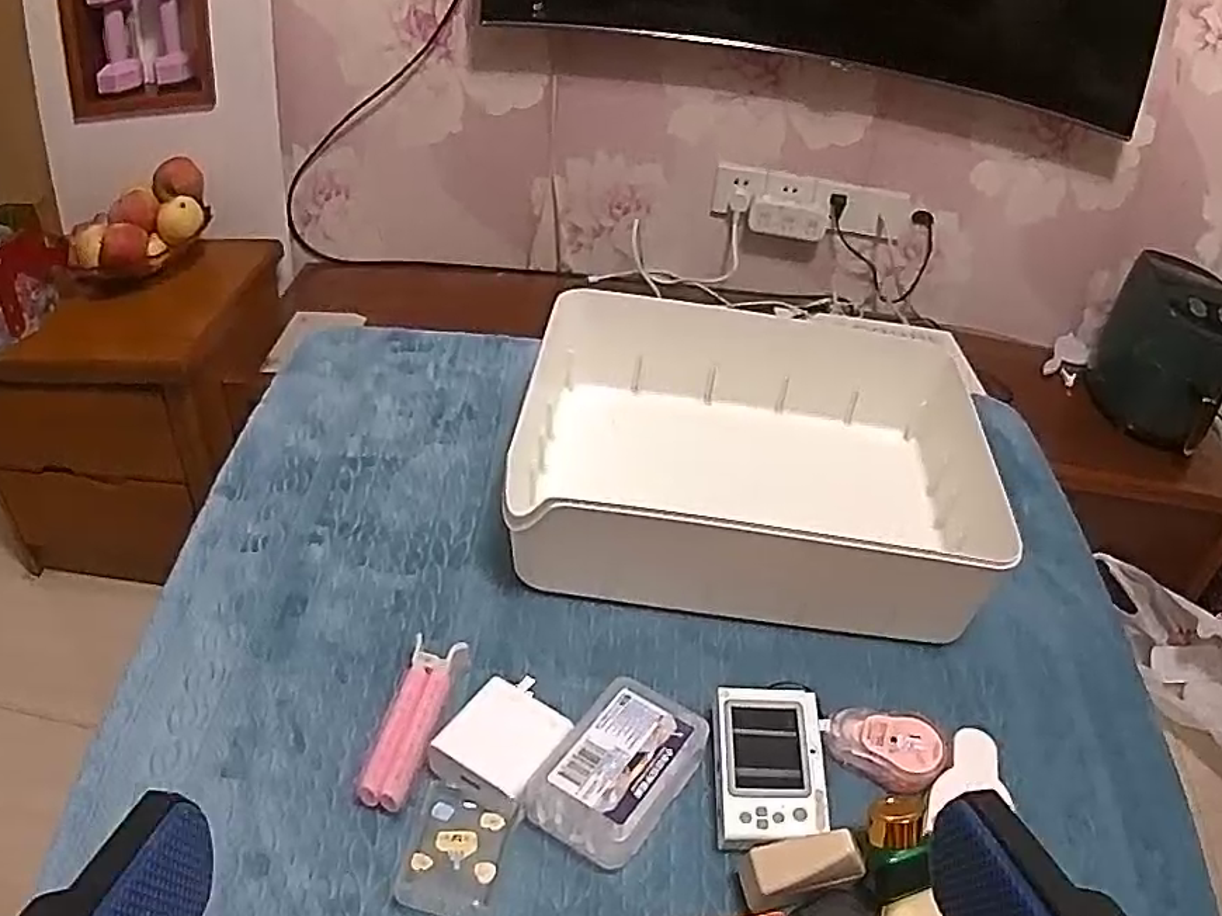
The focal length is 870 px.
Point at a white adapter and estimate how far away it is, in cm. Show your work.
Position in the image: (499, 745)
Edges: (458, 711), (534, 771)
Size in the image = √((534 - 458)² + (771 - 711)²) = 97 px
Physical size ≈ 5.0 cm
Distance = focal length · physical size / size in the image = 870 · 5.0 / 97 = 44.8 cm
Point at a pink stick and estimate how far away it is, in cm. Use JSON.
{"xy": [395, 741], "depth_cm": 42.0}
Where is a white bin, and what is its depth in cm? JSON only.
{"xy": [759, 471], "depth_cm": 61.9}
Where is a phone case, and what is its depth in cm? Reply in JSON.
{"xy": [452, 850], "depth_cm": 37.5}
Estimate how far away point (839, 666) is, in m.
0.497
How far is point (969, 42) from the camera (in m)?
1.027
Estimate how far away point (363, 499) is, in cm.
57.7
